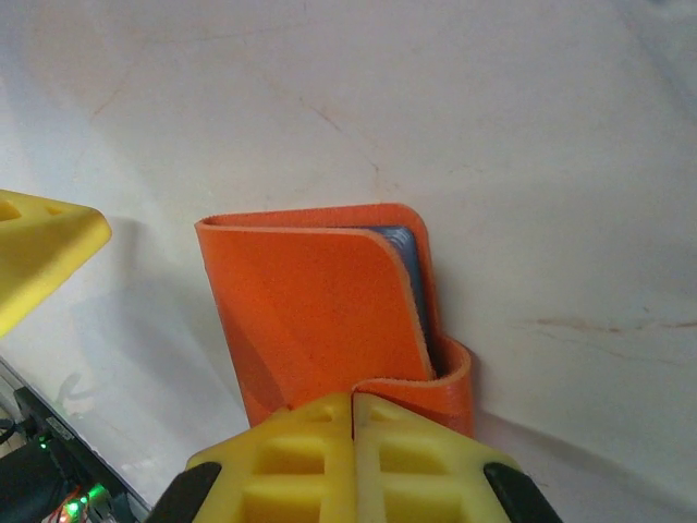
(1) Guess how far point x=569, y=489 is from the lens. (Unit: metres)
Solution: 0.089 metres
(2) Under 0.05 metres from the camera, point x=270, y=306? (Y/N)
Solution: N
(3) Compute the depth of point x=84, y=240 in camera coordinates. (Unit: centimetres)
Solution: 15.3 centimetres
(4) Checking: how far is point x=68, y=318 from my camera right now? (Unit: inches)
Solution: 10.4 inches
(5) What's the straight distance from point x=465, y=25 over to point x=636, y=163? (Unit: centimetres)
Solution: 3.6 centimetres
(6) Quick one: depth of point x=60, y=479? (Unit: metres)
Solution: 0.351 metres
